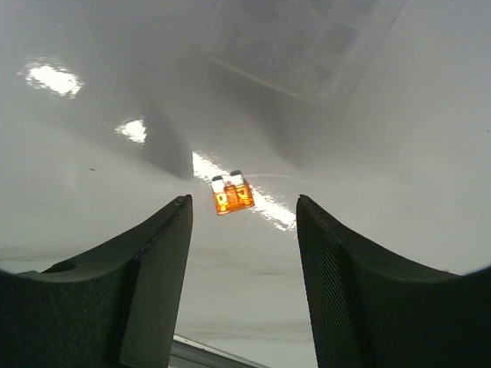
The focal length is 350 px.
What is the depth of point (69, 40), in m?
0.129
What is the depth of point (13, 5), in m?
0.121
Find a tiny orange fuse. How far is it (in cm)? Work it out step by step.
Position in the image: (232, 196)
Endpoints: (213, 197), (249, 187)
Span in the image = √((249 - 213)² + (197 - 187)²) = 37 px
Physical span ≈ 1.8 cm
Depth = focal length · physical span / span in the image = 350 · 1.8 / 37 = 17.0 cm
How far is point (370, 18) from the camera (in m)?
0.137
